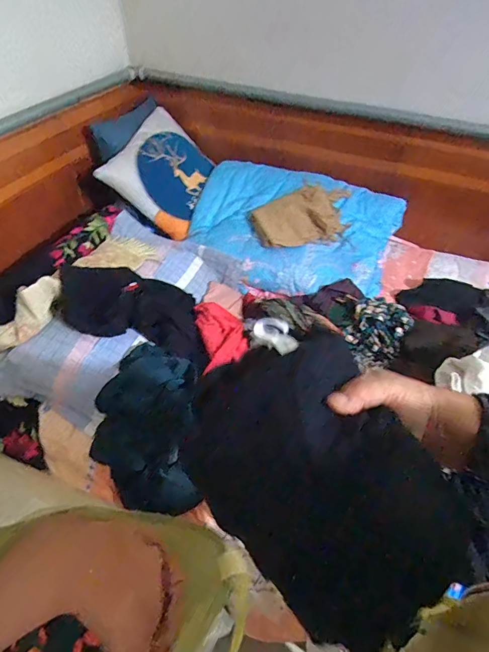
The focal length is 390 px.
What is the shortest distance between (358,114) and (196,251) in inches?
23.40

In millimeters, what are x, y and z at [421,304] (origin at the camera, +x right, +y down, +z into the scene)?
(504, -61, 1114)

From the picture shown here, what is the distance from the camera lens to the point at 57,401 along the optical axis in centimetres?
88.5

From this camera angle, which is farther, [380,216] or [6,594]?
[380,216]

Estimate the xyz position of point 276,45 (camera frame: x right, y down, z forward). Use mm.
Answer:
(92, -810, 1134)

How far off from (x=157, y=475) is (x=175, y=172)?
3.082 ft

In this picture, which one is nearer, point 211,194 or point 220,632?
point 220,632

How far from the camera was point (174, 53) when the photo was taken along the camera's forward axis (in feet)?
4.292

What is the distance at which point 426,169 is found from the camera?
1198 millimetres

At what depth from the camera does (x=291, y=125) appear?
4.215ft

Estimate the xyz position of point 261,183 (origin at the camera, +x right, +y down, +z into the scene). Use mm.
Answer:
(57, -480, 1322)

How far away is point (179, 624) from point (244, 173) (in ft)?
4.015

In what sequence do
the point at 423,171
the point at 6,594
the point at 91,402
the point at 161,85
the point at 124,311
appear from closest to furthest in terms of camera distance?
the point at 6,594, the point at 91,402, the point at 124,311, the point at 423,171, the point at 161,85

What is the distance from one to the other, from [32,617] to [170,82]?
60.28 inches

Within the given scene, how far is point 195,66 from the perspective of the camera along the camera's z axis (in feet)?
4.257

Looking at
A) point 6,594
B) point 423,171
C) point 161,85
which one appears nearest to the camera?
point 6,594

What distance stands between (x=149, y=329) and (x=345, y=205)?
2.391ft

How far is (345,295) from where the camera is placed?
3.601ft

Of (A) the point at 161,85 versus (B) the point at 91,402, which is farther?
(A) the point at 161,85

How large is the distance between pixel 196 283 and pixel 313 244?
1.221ft

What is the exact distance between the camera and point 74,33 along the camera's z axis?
116.8 cm

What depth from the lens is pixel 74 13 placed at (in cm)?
114.6

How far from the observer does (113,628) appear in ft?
1.670
